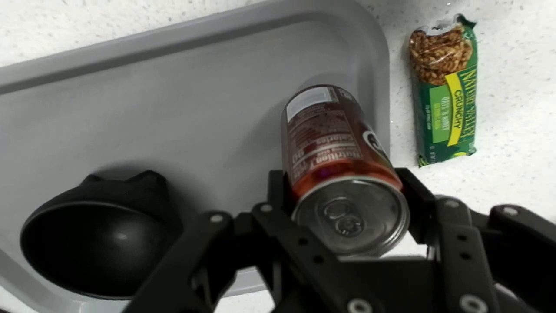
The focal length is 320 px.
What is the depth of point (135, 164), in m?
0.276
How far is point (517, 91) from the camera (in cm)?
26.4
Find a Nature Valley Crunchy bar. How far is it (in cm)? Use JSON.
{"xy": [443, 44], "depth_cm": 22.2}
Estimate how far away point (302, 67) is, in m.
0.237
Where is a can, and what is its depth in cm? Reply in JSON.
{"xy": [352, 209], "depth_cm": 14.4}
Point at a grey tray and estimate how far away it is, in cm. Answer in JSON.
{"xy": [161, 100], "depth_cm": 24.4}
